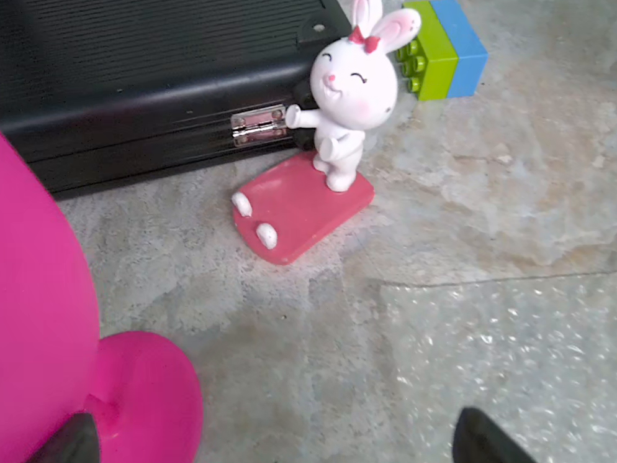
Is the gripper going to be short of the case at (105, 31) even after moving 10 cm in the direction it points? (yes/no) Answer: Yes.
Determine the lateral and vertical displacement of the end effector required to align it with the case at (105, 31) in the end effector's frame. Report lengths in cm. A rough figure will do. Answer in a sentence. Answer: Along its own axes, the gripper should go toward the case at (105, 31) by 10 cm left and 5 cm up.
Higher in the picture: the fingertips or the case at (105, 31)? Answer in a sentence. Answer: The case at (105, 31) is higher in the picture.
